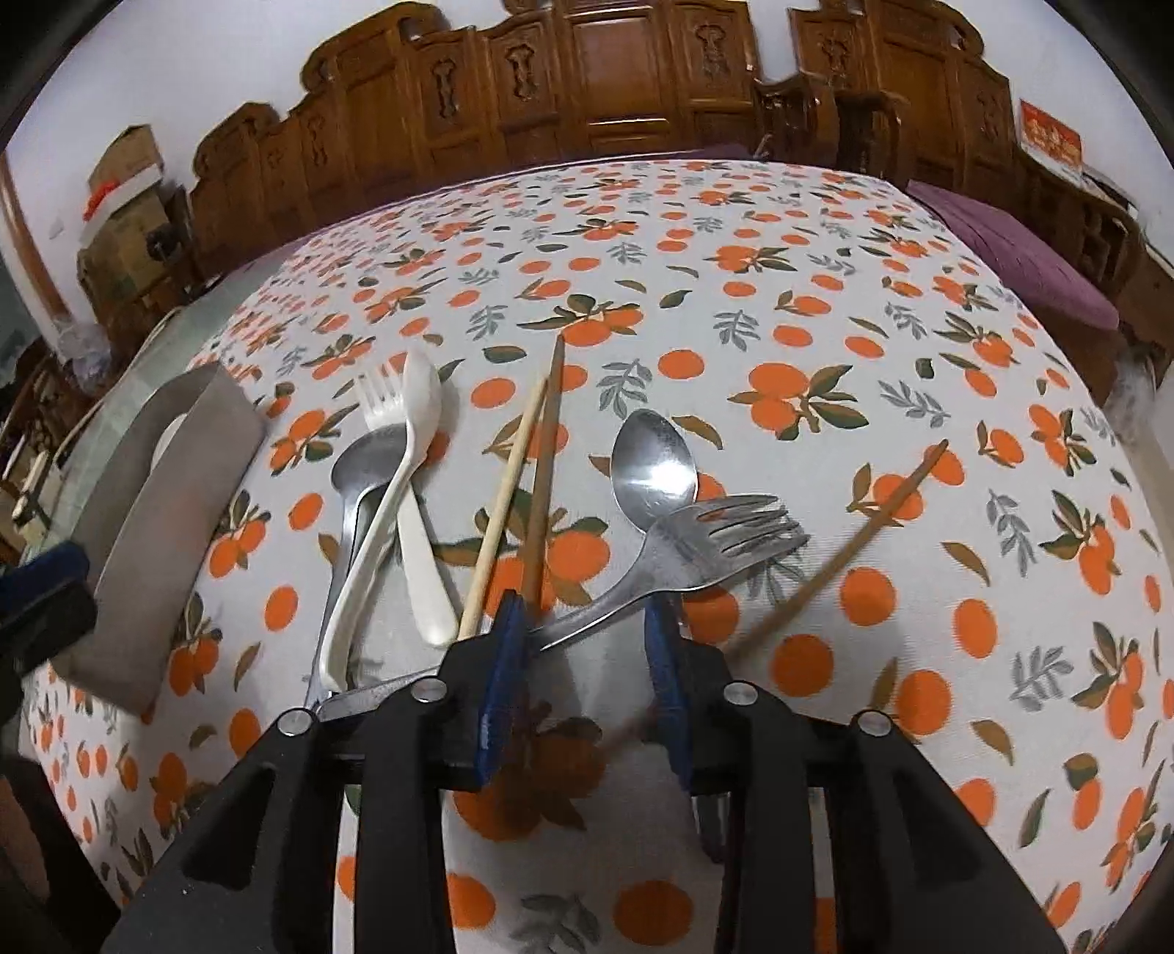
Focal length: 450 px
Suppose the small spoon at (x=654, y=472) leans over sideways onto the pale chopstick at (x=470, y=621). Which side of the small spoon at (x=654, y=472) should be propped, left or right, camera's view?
left

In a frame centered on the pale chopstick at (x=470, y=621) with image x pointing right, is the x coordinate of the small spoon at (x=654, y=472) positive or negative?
positive

